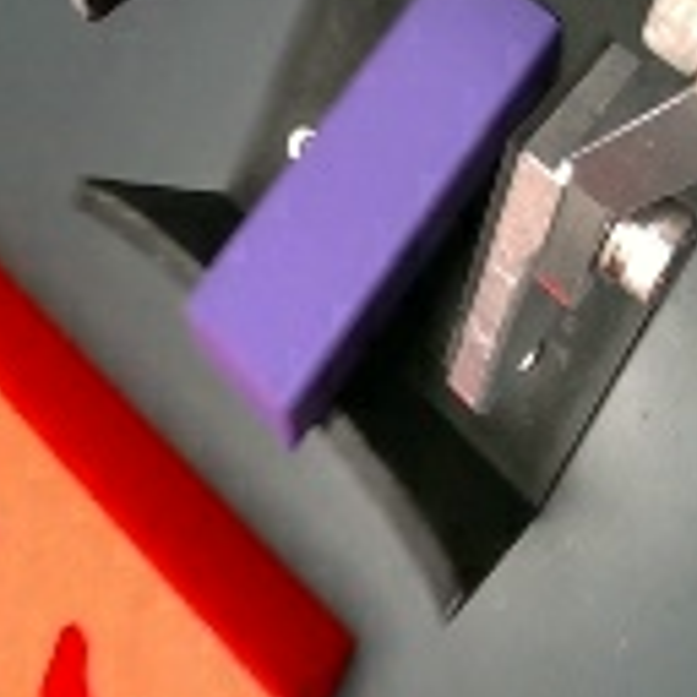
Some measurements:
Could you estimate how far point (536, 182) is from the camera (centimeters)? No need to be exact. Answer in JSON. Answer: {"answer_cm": 11}
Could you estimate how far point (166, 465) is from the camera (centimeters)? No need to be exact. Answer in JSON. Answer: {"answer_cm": 28}
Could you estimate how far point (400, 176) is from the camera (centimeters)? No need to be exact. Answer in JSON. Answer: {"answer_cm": 20}
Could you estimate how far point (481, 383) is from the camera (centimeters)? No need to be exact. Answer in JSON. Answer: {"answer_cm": 15}
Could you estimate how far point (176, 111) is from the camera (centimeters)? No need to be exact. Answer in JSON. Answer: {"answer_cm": 29}
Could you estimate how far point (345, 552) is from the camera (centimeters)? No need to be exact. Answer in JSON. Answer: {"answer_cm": 27}
